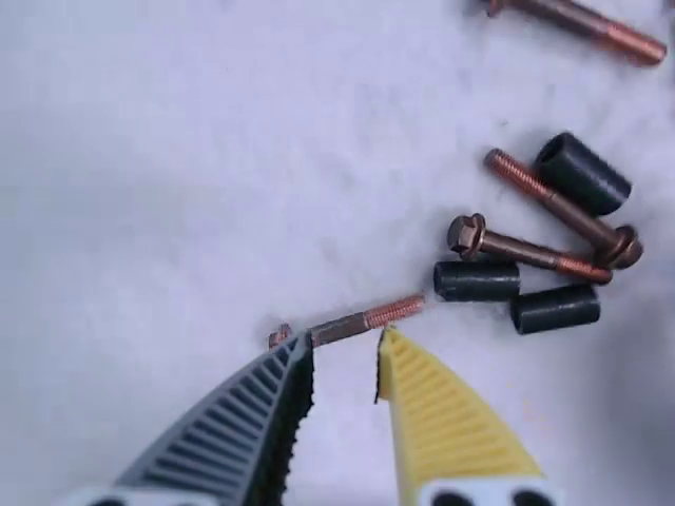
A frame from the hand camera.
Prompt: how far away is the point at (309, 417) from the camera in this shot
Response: 24.2 centimetres

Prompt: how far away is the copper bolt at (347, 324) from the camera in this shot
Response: 21.5 centimetres

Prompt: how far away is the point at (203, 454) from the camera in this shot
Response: 8.5 centimetres

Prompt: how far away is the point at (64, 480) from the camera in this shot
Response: 26.1 centimetres

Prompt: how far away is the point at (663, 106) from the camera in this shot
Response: 18.9 centimetres

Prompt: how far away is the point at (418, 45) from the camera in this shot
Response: 18.4 centimetres

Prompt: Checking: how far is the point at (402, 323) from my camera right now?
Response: 22.3 centimetres

